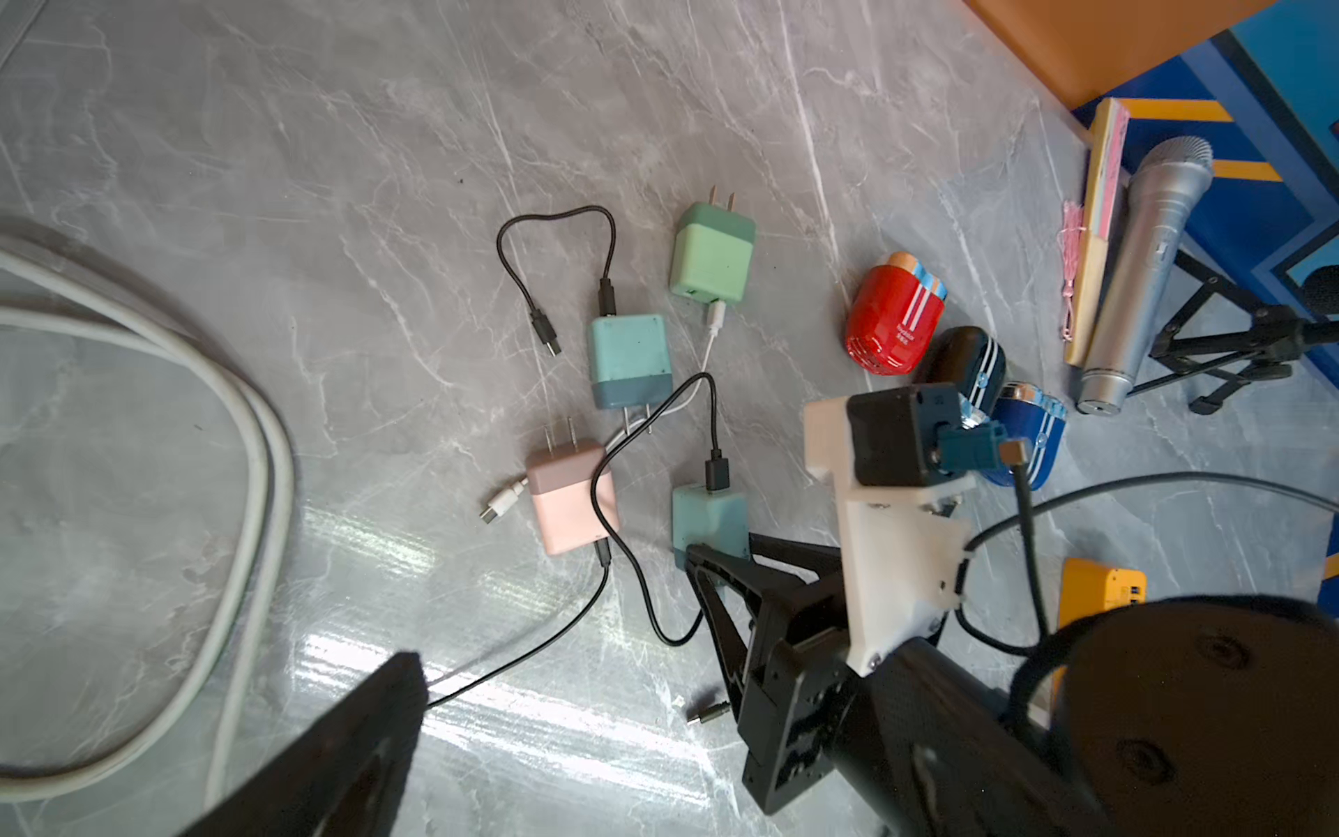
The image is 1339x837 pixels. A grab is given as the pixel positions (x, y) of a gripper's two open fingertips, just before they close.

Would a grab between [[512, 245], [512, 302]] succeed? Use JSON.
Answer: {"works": false, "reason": "finger_hits_object"}

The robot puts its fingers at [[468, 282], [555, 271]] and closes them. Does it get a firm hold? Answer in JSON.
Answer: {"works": true}

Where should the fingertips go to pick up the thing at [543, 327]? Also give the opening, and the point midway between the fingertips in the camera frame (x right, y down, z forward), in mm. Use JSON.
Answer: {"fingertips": [[497, 296], [543, 287]], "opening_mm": 25, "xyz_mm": [-72, -61, 254]}

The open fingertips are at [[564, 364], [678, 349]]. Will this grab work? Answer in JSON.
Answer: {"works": true}

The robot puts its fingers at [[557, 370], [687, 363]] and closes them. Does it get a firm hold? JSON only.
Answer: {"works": true}

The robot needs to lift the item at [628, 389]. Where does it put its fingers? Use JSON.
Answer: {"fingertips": [[568, 370], [676, 359]]}

